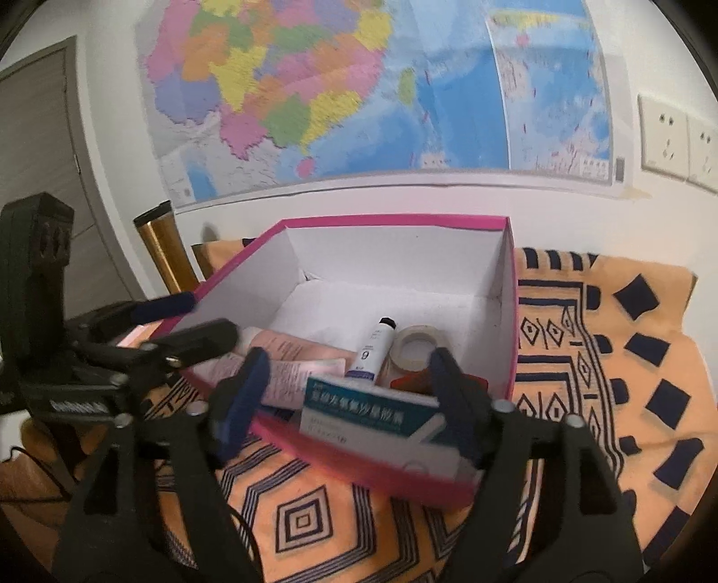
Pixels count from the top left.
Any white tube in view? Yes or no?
yes
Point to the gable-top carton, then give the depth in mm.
I can't see the gable-top carton here.
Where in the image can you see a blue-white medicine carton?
<373, 419>
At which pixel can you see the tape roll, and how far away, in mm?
<418, 348>, 268 mm
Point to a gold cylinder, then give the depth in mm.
<166, 250>, 429 mm
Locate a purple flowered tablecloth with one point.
The camera can't see the purple flowered tablecloth from here.
